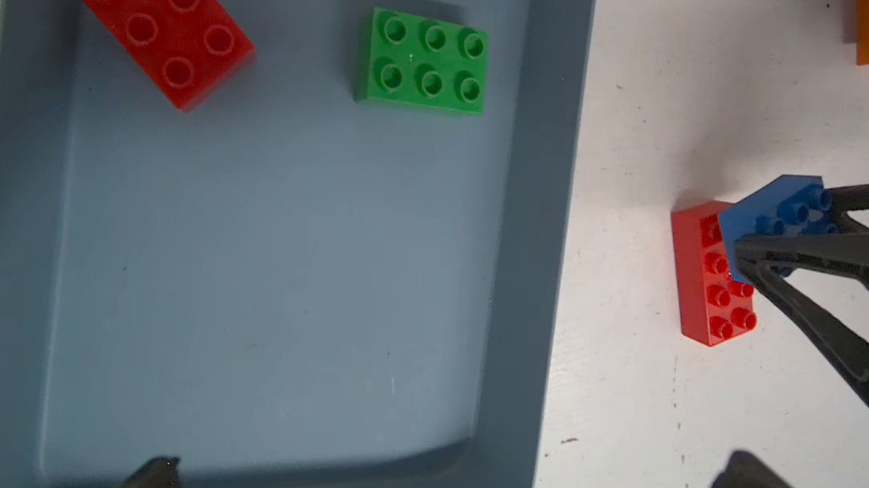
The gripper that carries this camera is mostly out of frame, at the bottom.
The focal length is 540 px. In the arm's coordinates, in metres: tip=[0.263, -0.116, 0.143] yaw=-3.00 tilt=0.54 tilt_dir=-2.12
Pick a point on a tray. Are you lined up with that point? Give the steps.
Tray: at (275, 286)
Spot straight below the gripper: (334, 287)
Error right in the image ≈ -0.023 m
Error up in the image ≈ 0.003 m
Image right, in the arm's axes = (cos(yaw), sin(yaw)) = (cos(-3.00), sin(-3.00)) = (-0.990, -0.141)
Image up, in the arm's axes = (-sin(yaw), cos(yaw)) = (0.141, -0.990)
Move = error right × image right + error up × image up = -0.023 × (-0.990, -0.141) + 0.003 × (0.141, -0.990) = (0.023, 0.000) m
Goal = tip + move = (0.263, -0.116) + (0.023, 0.000) = (0.286, -0.116) m
Distance to move = √(0.023² + 0.000²) = 0.023 m
Lined up (within 0.02 m)? 0.023 ≥ 0.02, so no
